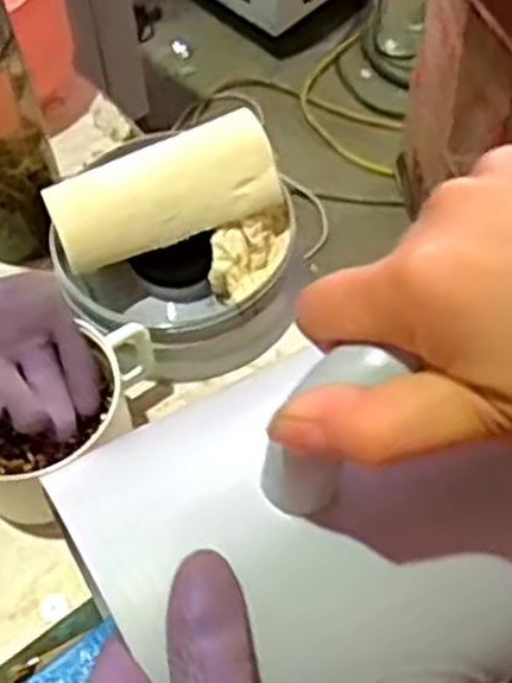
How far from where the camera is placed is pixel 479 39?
94.9cm

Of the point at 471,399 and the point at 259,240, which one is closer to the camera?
the point at 471,399

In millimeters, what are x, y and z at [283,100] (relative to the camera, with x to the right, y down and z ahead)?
(51, -460, 1803)

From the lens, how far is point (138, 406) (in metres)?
0.589

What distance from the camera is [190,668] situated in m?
0.254

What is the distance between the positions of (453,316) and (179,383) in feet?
1.231

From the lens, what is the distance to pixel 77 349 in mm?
531

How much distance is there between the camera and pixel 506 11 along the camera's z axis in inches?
57.47

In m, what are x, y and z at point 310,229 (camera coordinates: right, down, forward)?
(0.090, -0.183, 1.549)

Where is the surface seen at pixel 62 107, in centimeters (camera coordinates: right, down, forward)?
(-15.7, -18.7, 74.9)

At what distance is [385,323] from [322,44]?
5.549 feet

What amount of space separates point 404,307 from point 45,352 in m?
0.333

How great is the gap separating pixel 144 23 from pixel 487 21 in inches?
29.16

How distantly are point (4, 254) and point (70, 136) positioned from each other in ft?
0.404

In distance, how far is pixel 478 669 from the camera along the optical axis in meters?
0.317

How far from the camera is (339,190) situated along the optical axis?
1.588m

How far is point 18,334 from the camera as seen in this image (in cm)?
52.9

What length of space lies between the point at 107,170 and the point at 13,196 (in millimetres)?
81

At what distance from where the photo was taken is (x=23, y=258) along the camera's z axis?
655 millimetres
